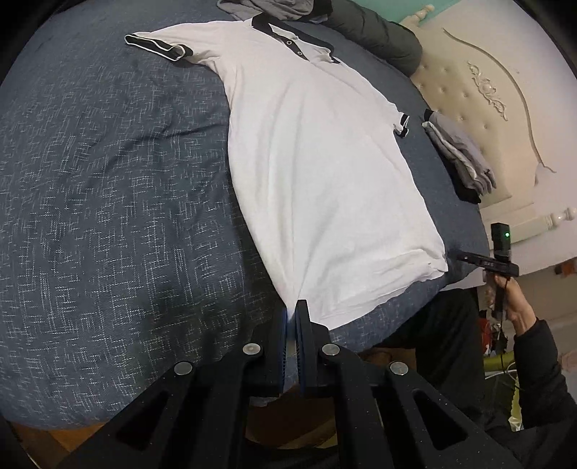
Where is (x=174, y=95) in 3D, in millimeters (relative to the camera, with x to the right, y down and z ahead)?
(-151, -198, 213)

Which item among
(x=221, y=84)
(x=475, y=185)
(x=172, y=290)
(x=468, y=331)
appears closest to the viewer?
(x=172, y=290)

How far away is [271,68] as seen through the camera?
30.8cm

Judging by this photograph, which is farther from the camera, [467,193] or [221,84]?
[467,193]

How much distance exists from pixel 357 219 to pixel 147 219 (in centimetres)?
23.4

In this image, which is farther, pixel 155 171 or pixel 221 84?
pixel 221 84

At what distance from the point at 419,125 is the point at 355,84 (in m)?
0.392

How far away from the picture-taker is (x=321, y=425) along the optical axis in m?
0.480

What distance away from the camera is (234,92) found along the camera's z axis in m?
0.256

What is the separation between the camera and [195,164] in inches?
8.47

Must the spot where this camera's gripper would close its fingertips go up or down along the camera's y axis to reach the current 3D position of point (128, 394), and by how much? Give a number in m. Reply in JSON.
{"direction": "down", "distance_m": 0.088}

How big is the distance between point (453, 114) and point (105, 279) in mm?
1357

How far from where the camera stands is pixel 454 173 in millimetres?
631

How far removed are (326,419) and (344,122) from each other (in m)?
0.740

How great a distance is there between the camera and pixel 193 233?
19.4 cm

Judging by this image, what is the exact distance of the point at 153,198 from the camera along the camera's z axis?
0.595 feet

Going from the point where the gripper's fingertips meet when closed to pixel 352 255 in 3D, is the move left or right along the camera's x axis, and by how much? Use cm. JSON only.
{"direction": "right", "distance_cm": 7.1}

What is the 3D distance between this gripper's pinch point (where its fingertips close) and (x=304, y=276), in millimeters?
83

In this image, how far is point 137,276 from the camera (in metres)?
0.154

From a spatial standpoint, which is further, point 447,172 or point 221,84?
point 447,172

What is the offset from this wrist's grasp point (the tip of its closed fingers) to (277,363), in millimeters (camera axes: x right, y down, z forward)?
(-3, 4, -64)

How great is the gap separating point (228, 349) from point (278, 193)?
0.152m

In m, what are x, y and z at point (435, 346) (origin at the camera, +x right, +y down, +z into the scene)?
(0.322, 0.221, 0.372)

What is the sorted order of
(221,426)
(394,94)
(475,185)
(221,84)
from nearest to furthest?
1. (221,426)
2. (221,84)
3. (475,185)
4. (394,94)

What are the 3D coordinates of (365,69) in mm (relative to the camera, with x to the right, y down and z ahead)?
(287, -664, 604)

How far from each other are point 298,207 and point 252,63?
0.962 feet

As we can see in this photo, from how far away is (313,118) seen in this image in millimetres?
309
